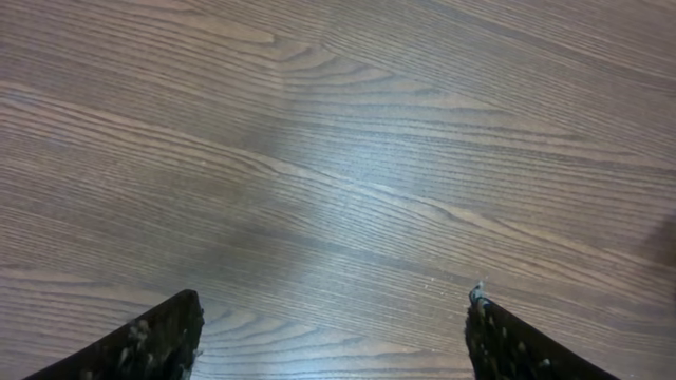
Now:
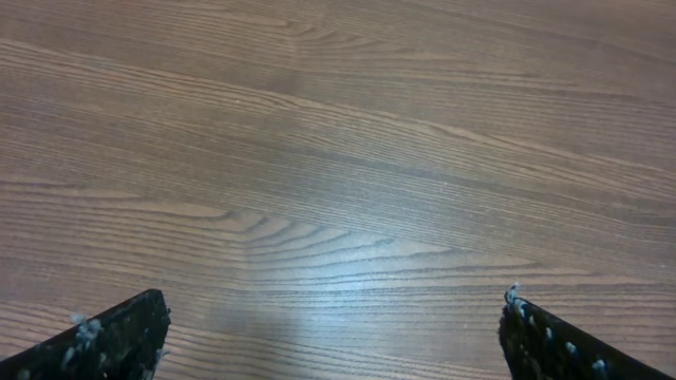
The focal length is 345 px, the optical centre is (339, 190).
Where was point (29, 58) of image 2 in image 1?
out of view
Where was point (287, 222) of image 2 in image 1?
[253, 315]
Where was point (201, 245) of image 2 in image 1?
hidden
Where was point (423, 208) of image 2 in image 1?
[401, 306]
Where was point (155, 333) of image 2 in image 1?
on the gripper
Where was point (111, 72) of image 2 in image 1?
[41, 111]
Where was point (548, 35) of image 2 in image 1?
[623, 73]
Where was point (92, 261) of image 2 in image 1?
[49, 349]
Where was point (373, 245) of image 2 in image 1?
[340, 343]
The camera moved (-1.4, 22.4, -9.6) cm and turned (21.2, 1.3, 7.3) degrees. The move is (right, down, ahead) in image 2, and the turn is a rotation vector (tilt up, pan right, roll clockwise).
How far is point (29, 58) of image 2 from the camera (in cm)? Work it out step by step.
In image 1: out of view, so can't triangulate
Depth ≈ 40.4 cm
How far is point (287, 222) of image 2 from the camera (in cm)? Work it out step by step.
In image 1: (253, 315)
Lens distortion: small
Without the rotation = (253, 315) rotated by (-21.2, -1.3, -7.3) degrees = (252, 507)
Parallax in y = 507 − 222 = 285 px
Pixels from centre = 507 − 190 = 317 px
Depth = (focal length × move down − pixels from centre × move ahead) ÷ parallax = (345 × 22.4 − 317 × (-9.6)) ÷ 285 = (7728 − (-3043.2)) ÷ 285 = 10771.2 ÷ 285 = 37.8 cm
